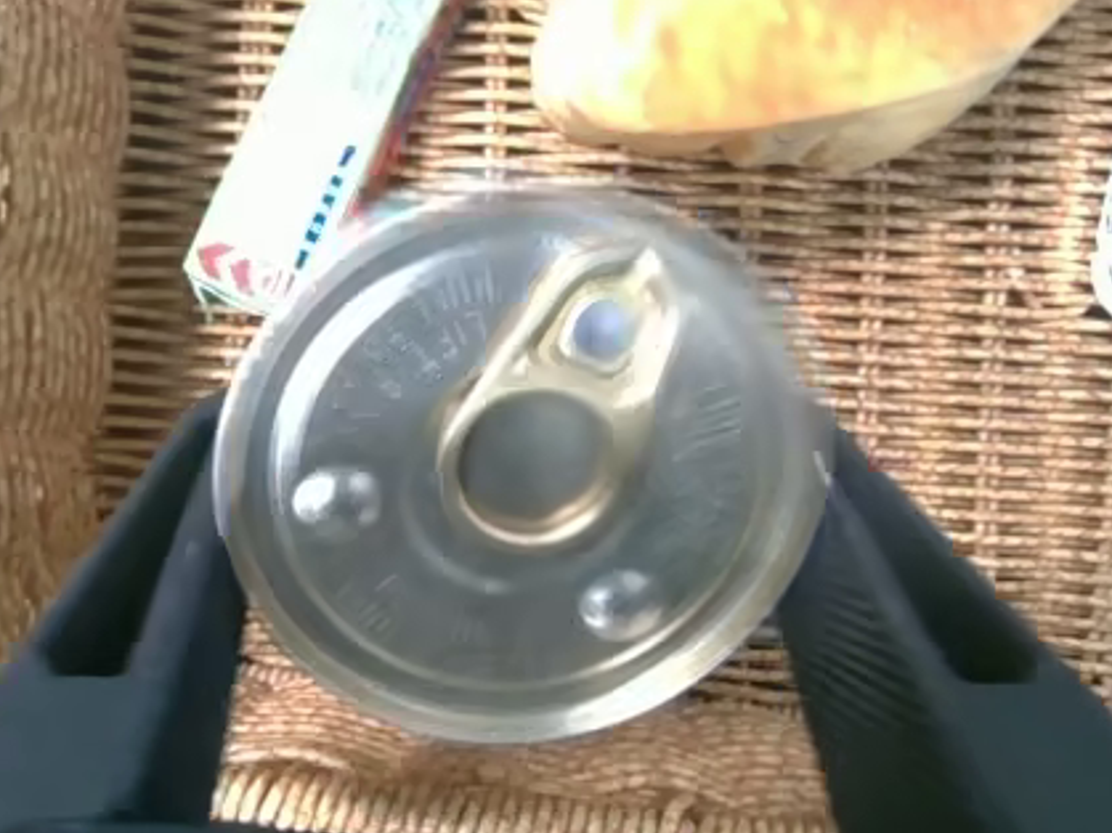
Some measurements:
breadth of the can at (x=518, y=460) - 0.065 m
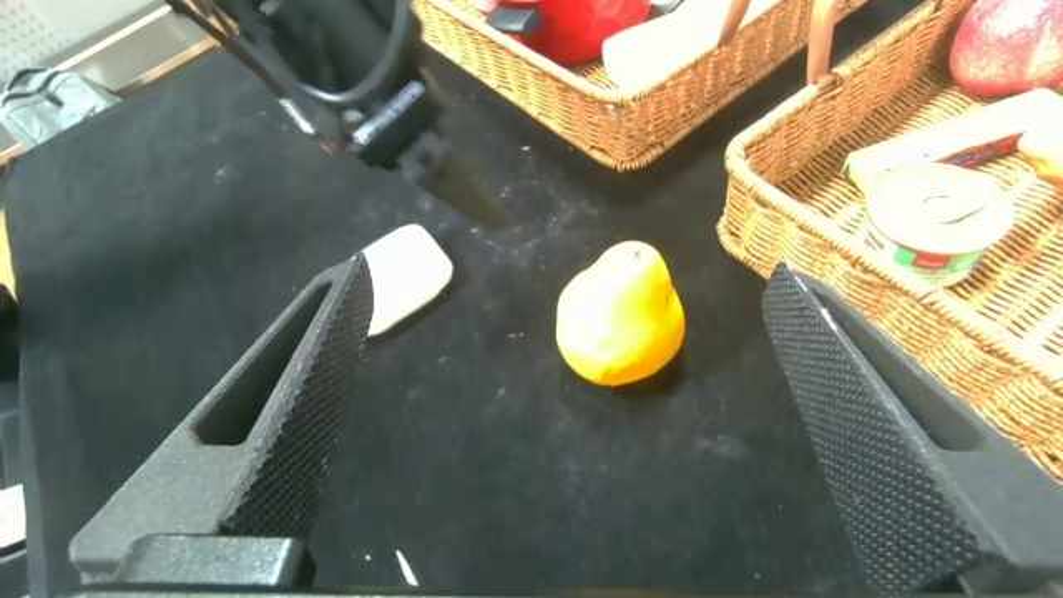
breadth of the pear at (x=620, y=313) - 0.072 m
